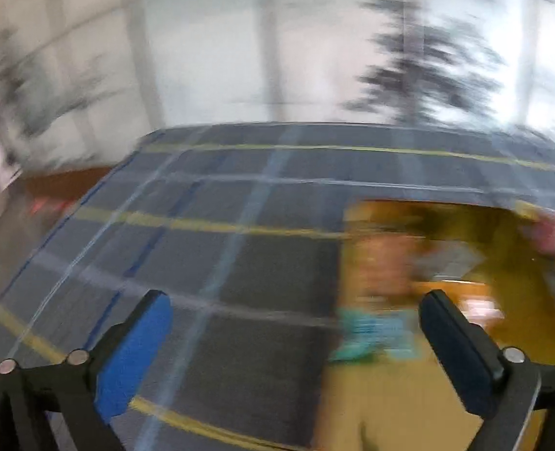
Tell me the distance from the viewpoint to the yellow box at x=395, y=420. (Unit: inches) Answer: 6.4 inches
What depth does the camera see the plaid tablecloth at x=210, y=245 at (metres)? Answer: 0.329 metres
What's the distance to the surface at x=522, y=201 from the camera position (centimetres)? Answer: 31.4 centimetres
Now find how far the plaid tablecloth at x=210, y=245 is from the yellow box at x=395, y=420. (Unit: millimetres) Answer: 252 millimetres
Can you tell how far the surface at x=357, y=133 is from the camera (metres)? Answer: 0.528 metres
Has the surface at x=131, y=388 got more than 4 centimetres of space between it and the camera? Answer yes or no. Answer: Yes
